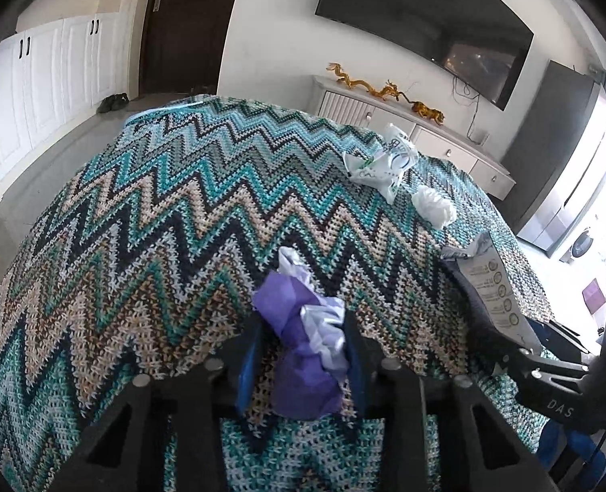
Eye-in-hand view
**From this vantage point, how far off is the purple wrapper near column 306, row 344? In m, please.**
0.087 m

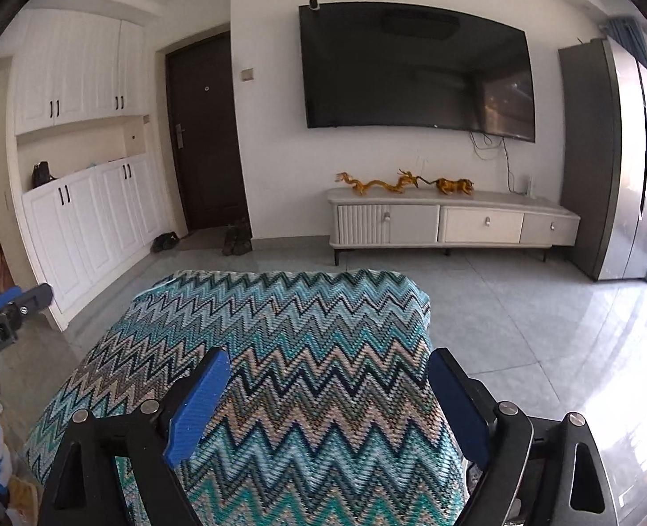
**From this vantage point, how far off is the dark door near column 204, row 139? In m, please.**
2.229 m

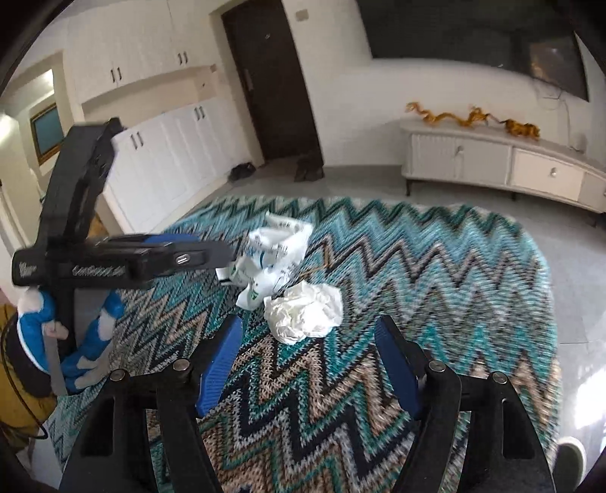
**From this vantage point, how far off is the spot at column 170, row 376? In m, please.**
0.063 m

